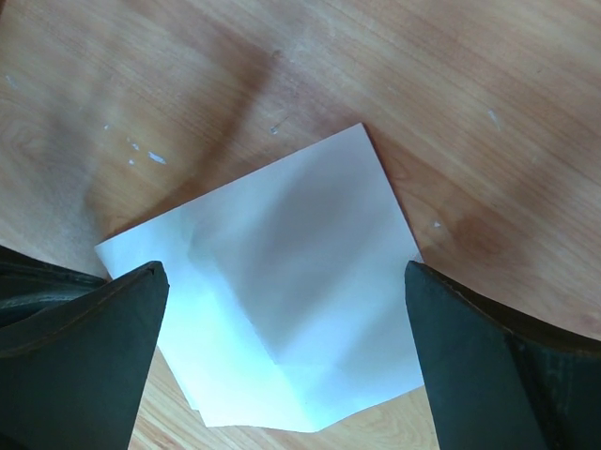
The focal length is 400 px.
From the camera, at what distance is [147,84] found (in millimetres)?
158

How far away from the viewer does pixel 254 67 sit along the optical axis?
5.71 inches

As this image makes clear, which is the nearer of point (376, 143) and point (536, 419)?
point (536, 419)

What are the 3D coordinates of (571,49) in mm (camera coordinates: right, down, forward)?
(79, -52, 120)

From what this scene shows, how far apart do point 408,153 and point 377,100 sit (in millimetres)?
21

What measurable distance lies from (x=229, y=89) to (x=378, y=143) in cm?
5.9

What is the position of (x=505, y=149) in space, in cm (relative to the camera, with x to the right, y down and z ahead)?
(6.7, -2.5, 13.3)

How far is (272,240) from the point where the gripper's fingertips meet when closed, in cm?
2.0

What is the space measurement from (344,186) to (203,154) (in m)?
0.058

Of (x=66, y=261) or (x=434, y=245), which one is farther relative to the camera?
(x=66, y=261)

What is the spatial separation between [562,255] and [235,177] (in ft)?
0.397

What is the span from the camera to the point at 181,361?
0.199 metres

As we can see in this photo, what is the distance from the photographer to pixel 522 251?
14.2cm

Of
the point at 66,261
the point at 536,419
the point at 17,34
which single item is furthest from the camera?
the point at 66,261

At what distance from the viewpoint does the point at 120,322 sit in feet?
0.343

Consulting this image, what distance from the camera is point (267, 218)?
0.536ft

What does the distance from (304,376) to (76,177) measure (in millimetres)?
139

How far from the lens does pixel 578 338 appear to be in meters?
0.079

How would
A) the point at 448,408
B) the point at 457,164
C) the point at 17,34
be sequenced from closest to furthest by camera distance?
the point at 448,408 < the point at 457,164 < the point at 17,34

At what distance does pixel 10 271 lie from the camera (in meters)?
0.146

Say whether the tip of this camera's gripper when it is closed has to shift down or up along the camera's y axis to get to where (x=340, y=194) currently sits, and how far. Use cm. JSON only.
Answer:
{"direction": "up", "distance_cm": 2.9}

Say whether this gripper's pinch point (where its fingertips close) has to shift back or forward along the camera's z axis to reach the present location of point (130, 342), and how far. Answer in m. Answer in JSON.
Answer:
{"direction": "back", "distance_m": 0.039}

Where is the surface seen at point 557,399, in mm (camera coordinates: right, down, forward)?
(40, 28, 65)

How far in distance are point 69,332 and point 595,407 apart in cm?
9.2

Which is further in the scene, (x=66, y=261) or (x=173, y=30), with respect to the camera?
(x=66, y=261)

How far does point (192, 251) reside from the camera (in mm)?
176

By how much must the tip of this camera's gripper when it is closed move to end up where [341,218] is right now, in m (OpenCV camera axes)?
(0.027, -0.019, 0.006)
